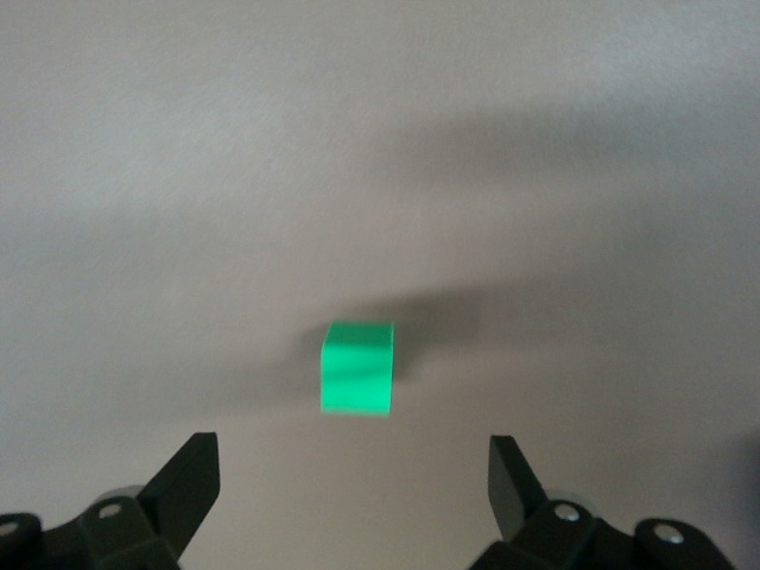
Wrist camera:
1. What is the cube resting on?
The cube is resting on a plain, light grey surface.
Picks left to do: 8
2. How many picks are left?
8 picks
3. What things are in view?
A green cube and two black gripper fingers.
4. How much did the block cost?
I can't tell the block's price from the photo.
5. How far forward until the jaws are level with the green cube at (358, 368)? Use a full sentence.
Along where the gripper points, the separation between its tips and the green cube at (358, 368) is 5.1 cm.
